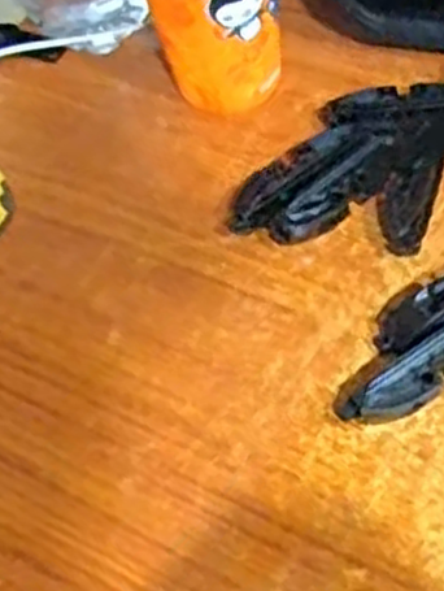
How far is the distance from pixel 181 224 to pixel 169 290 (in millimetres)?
37

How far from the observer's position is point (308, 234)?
1.446 ft

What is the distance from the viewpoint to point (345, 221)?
44.1 cm

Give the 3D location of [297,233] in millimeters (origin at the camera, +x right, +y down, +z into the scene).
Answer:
(35, -29, 440)

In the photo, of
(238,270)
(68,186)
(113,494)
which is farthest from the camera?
(68,186)

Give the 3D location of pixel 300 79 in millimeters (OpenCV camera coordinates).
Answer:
(42, -115, 502)

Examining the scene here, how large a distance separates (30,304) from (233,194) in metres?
0.108

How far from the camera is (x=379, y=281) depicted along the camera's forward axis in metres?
0.423

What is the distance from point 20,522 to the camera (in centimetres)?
39.5

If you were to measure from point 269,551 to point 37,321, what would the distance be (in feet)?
0.498

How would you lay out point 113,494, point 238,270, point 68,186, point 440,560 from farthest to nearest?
point 68,186
point 238,270
point 113,494
point 440,560

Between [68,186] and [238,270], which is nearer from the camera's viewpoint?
[238,270]

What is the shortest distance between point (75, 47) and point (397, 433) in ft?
0.952

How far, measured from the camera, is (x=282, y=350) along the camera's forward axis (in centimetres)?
41.1

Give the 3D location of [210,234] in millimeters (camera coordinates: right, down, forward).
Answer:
(-5, -29, 455)

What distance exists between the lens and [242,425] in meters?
0.396

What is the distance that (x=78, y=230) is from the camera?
1.553 feet

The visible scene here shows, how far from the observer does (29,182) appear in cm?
49.1

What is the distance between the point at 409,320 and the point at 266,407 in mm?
70

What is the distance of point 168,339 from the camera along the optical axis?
0.430 m

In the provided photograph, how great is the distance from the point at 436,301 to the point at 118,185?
17.7cm

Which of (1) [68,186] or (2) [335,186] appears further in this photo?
(1) [68,186]

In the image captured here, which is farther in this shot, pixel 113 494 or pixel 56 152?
pixel 56 152
